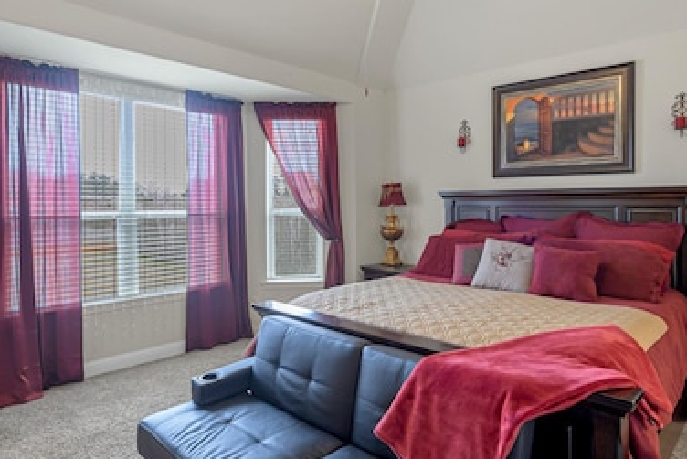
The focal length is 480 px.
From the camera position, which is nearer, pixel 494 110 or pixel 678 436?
pixel 678 436

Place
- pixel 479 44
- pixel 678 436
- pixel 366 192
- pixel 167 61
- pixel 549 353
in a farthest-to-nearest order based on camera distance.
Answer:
pixel 366 192, pixel 479 44, pixel 167 61, pixel 678 436, pixel 549 353

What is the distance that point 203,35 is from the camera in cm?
364

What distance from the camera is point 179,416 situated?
222cm

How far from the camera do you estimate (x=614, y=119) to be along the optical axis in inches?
142

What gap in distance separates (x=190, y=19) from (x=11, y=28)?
1.11m

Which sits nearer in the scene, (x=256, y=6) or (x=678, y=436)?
(x=678, y=436)

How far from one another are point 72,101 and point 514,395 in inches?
147

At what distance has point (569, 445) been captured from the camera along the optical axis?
1.67 m

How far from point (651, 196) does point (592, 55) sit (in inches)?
48.2

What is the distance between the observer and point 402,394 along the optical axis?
1.78 meters

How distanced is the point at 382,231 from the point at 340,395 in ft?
9.96

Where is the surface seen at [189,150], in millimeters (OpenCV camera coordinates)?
(-1416, -739, 4417)

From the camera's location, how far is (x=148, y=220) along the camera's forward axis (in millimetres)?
4271

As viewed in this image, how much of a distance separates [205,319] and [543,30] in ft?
12.7

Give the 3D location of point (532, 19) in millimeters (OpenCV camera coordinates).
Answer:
(1530, -1705, 3726)

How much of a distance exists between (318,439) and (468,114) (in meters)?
3.46

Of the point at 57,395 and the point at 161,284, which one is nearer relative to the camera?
the point at 57,395

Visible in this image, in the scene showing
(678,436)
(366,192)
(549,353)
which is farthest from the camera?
(366,192)

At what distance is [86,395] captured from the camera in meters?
3.58

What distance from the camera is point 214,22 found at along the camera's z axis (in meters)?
3.57

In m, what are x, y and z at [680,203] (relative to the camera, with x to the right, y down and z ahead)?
(2.34, -0.19, 3.25)

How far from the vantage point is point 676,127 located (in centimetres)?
333
